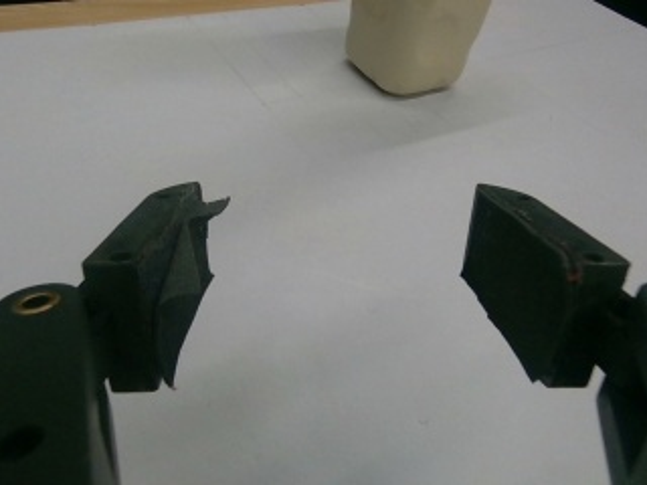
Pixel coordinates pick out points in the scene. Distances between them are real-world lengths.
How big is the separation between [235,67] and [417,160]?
0.538 ft

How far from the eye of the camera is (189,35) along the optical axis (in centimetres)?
37.0

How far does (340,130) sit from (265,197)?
89mm

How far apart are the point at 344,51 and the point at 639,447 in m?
0.382

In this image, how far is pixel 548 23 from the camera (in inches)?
20.17

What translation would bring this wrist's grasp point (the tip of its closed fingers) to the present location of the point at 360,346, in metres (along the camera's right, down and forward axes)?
(0.014, 0.052, 0.091)

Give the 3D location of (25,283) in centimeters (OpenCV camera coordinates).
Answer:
(-13.4, 1.9, 19.4)

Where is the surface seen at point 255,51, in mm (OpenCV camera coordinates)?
(-57, -160, 367)

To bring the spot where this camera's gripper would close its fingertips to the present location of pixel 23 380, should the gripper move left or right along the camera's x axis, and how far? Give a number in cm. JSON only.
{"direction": "left", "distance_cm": 4.2}

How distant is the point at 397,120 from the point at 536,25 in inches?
11.80

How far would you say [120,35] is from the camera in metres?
0.354

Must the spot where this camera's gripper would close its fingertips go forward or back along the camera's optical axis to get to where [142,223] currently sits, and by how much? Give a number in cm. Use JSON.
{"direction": "back", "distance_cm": 2.0}

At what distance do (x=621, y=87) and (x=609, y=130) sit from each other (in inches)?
3.71

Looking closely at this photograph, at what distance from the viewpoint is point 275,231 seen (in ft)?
0.779

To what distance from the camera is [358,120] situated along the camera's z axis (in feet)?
1.051

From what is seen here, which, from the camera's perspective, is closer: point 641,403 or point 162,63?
point 641,403

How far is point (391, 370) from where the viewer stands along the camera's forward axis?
0.633 feet

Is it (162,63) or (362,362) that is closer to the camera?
(362,362)

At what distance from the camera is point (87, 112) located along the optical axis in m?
0.281

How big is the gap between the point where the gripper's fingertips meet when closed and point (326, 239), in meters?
0.132

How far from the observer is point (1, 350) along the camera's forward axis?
0.199 ft

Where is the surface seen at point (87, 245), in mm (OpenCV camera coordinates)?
(-116, 2, 213)

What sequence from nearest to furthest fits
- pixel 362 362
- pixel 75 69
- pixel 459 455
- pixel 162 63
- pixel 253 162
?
pixel 459 455 < pixel 362 362 < pixel 253 162 < pixel 75 69 < pixel 162 63

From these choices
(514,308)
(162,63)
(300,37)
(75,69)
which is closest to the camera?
(514,308)

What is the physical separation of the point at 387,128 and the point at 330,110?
44mm

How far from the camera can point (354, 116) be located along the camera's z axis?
324mm

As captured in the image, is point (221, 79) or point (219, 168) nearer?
point (219, 168)
